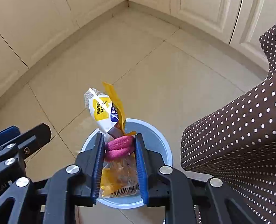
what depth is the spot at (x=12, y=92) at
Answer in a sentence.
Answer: I'd estimate 85.9 cm.
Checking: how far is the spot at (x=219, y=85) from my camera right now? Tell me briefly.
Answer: Close to 76.1 cm.
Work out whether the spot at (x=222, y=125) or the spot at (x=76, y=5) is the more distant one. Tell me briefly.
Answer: Probably the spot at (x=76, y=5).
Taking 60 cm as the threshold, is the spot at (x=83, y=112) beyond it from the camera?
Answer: yes
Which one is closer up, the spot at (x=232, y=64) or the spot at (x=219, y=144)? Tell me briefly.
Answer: Should be the spot at (x=219, y=144).
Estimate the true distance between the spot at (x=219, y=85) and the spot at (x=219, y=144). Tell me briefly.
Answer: 63.9 cm
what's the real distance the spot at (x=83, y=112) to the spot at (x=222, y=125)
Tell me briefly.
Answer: About 68.5 cm, straight-line.
